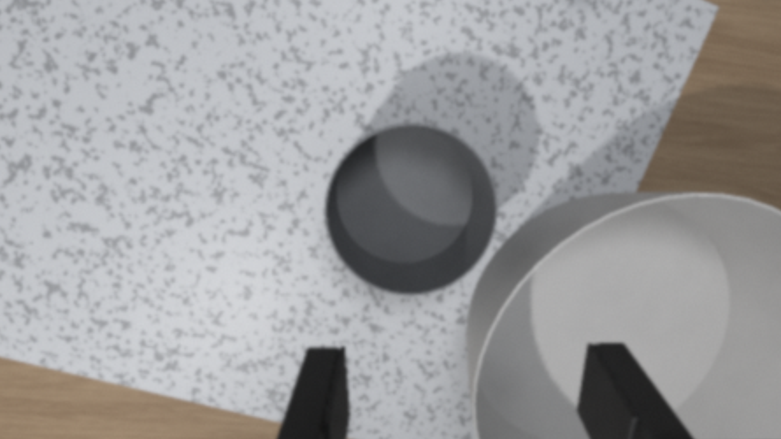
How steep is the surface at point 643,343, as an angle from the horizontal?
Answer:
0°
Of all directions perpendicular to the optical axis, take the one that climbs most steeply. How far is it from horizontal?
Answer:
11°
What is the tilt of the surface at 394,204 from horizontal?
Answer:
0°
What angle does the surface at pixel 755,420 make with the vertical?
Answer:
8°
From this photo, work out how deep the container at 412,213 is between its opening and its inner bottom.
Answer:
2.2 inches
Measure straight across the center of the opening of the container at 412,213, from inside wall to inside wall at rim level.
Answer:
3.5 inches
